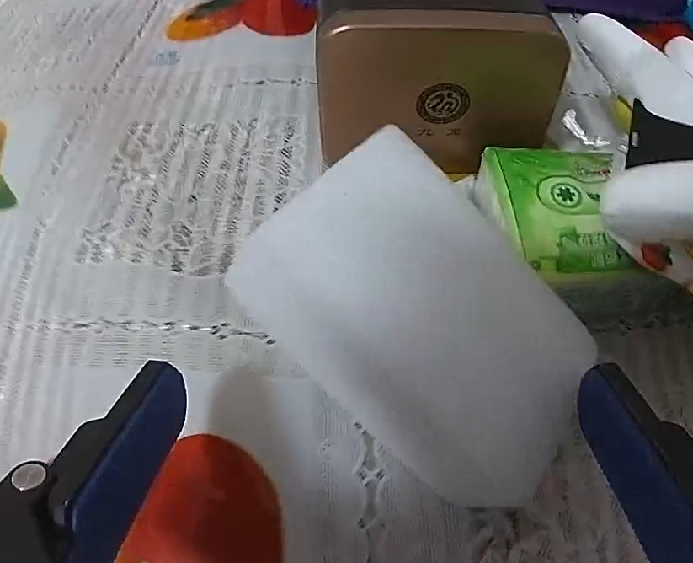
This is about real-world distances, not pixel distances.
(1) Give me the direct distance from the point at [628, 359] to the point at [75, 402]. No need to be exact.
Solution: 0.17 m
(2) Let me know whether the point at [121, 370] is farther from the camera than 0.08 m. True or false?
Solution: true
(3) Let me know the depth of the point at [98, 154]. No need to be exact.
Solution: 0.19 m
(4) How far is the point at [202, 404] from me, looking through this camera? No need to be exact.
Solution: 0.14 m
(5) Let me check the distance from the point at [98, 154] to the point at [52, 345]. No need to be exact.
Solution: 0.08 m
